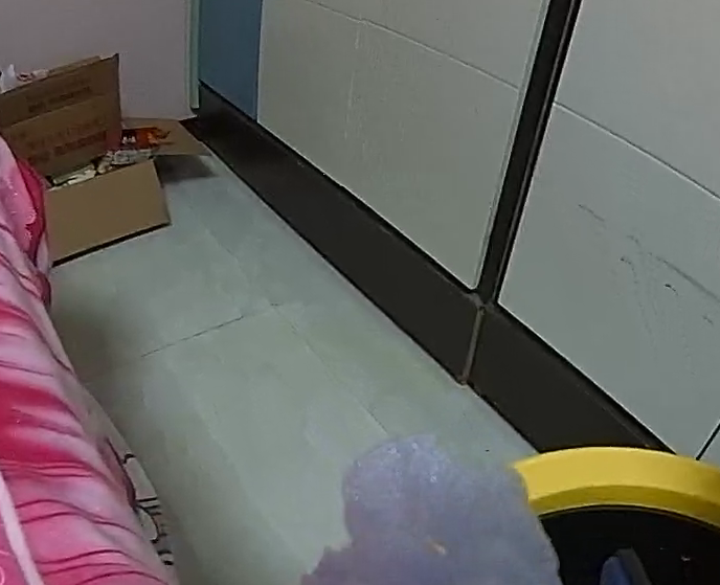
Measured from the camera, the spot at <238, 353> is 110.5 cm away.
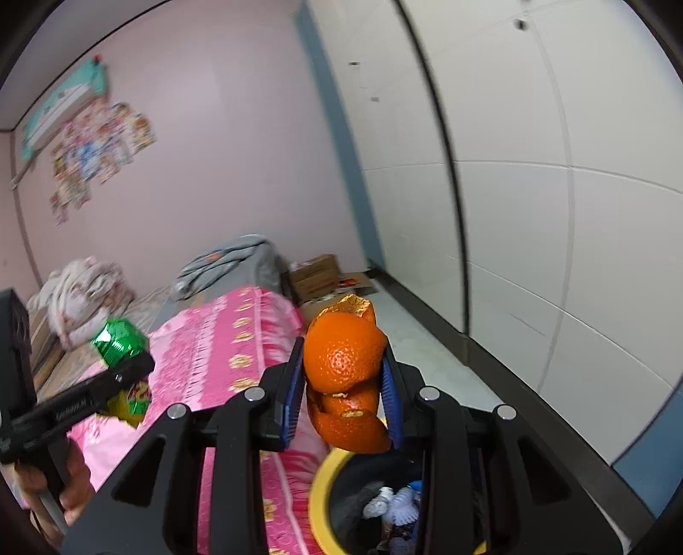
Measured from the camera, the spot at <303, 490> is 26.6 cm away.
